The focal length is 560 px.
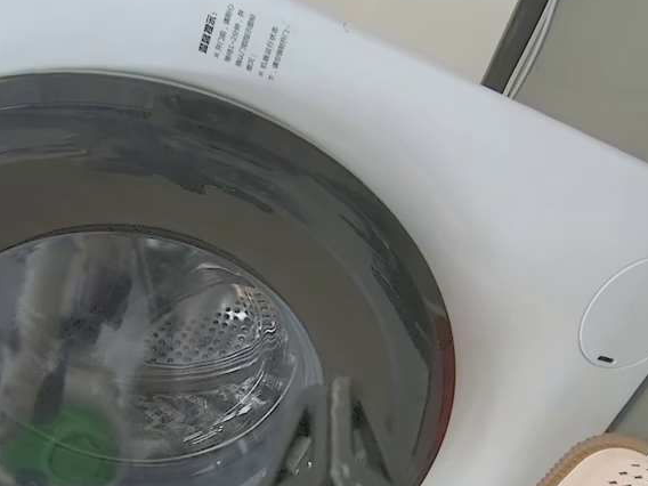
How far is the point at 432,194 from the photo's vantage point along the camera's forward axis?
361 mm

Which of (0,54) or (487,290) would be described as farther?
(487,290)

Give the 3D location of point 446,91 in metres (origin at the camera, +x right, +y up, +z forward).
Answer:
(0.070, 0.085, 0.328)

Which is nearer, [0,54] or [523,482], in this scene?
[0,54]

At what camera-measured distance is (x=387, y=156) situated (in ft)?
1.117

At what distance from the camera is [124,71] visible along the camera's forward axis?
297 millimetres

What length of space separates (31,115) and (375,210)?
0.197 m

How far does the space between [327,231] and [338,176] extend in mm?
33

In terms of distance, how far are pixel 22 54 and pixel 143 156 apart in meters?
0.076

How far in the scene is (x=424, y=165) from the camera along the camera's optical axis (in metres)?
0.350

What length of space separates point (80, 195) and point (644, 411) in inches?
20.16

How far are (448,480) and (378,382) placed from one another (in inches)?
7.10

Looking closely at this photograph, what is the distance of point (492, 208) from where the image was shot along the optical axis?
0.377m

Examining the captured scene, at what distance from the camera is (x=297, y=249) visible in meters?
0.343

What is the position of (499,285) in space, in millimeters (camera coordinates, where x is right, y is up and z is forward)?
(130, -32, 412)

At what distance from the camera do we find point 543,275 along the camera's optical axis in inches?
16.44

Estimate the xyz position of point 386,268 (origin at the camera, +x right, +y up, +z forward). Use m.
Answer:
(0.040, -0.017, 0.359)

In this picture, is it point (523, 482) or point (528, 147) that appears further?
point (523, 482)

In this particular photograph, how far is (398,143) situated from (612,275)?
0.223 metres

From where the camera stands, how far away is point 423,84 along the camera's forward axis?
1.061ft

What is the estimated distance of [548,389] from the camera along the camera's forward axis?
47.3 cm
